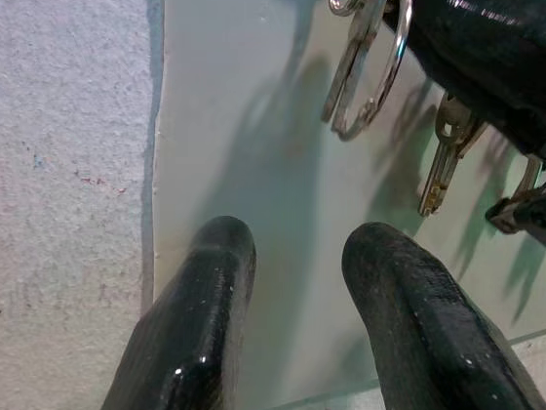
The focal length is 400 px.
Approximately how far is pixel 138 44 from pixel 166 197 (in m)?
0.047

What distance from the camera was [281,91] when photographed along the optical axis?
5.30 inches

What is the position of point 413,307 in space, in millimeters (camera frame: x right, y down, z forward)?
(23, 17, 64)

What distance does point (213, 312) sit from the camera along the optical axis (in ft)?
0.207

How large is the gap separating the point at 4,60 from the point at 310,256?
0.120 meters

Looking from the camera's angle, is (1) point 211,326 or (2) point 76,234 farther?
(2) point 76,234

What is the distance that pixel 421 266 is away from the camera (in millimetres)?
74

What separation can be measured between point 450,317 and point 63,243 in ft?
0.356

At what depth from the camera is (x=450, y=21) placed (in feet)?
0.286

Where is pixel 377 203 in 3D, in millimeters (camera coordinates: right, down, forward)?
(45, -1, 171)

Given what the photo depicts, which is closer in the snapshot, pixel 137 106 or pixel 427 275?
pixel 427 275

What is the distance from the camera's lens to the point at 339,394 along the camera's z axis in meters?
0.207

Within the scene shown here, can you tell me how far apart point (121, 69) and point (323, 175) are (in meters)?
0.080

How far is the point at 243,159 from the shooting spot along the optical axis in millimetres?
137

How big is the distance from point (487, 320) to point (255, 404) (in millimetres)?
147

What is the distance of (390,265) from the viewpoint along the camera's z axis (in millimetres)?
78

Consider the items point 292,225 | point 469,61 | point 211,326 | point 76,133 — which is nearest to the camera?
point 211,326

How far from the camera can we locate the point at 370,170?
0.164 metres

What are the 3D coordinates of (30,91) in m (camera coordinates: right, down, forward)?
(-0.065, -0.030, 0.104)

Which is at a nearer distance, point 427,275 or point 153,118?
point 427,275

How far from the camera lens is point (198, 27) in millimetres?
118

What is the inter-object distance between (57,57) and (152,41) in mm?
26

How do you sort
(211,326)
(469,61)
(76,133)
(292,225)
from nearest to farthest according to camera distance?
1. (211,326)
2. (469,61)
3. (76,133)
4. (292,225)
